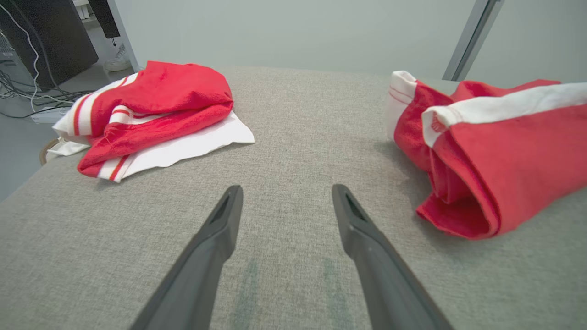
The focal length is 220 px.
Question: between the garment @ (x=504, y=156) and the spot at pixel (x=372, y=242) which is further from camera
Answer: garment @ (x=504, y=156)

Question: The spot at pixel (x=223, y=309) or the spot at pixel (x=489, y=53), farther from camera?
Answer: spot at pixel (x=489, y=53)

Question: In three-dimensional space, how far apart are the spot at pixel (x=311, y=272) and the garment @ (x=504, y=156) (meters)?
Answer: 0.130

